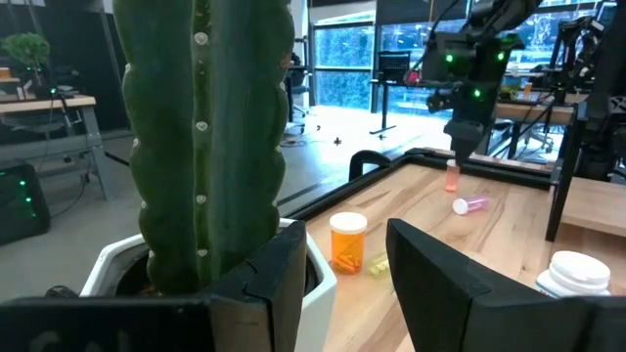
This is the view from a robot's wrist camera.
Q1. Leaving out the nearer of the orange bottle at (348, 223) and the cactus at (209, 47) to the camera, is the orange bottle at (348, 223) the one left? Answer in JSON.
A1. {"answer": "yes"}

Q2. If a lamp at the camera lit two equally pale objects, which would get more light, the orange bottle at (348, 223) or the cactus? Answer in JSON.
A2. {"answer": "the cactus"}

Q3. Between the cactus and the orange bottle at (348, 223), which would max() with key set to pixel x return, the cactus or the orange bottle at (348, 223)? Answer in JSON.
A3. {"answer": "the orange bottle"}

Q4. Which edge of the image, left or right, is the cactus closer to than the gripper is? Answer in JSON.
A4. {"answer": "left"}

